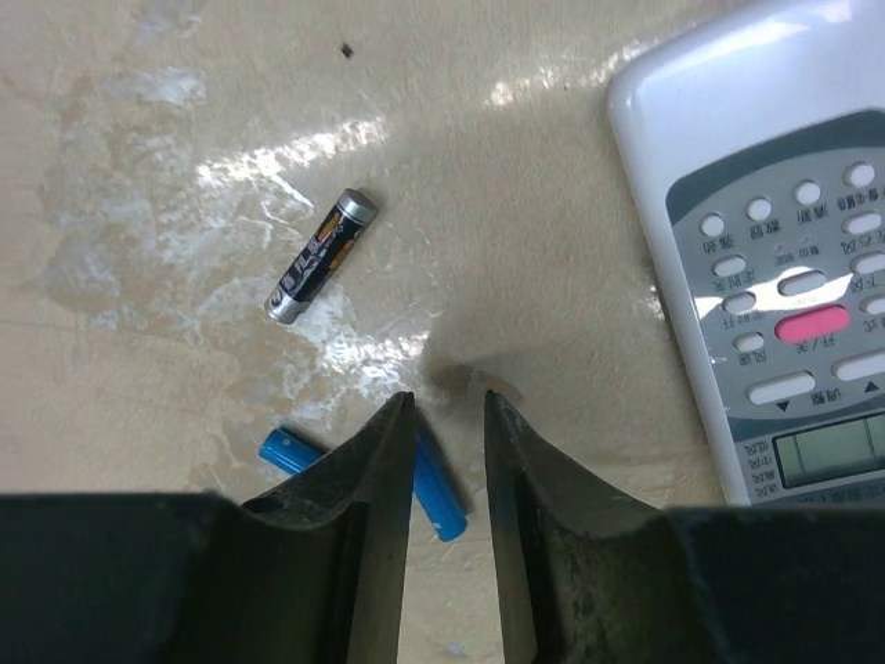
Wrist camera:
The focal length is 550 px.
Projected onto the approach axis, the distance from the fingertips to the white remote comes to 2.3 cm.
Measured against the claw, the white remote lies right.
